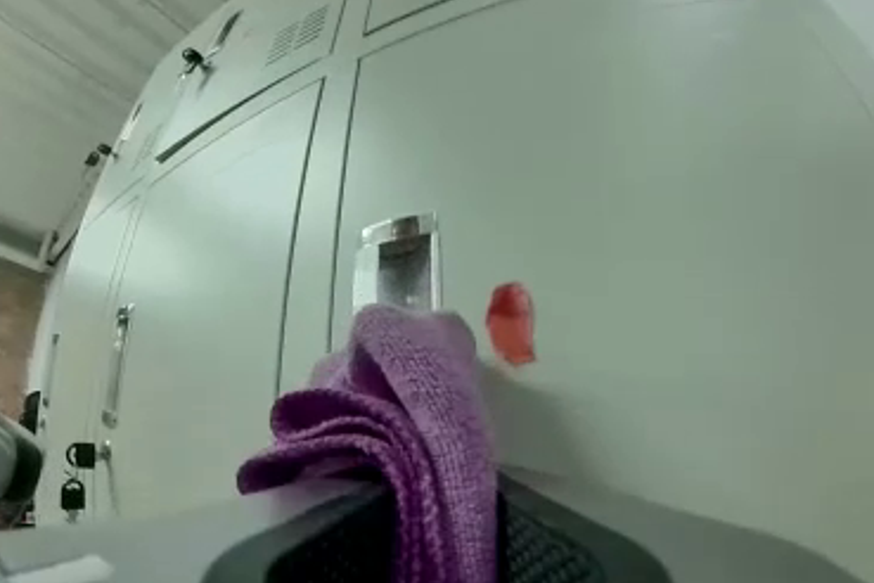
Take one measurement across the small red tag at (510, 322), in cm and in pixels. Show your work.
Physical size ≈ 3.1 cm
Endpoints: (510, 283), (510, 363)
Size in the image = 363 - 283 = 80 px
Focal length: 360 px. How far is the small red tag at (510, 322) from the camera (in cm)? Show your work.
Depth = focal length · physical size / size in the image = 360 · 3.1 / 80 = 13.9 cm
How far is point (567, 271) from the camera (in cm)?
13.0
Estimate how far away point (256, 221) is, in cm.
21.2
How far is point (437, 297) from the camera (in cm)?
14.7
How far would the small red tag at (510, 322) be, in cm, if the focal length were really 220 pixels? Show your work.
Depth = focal length · physical size / size in the image = 220 · 3.1 / 80 = 8.5 cm
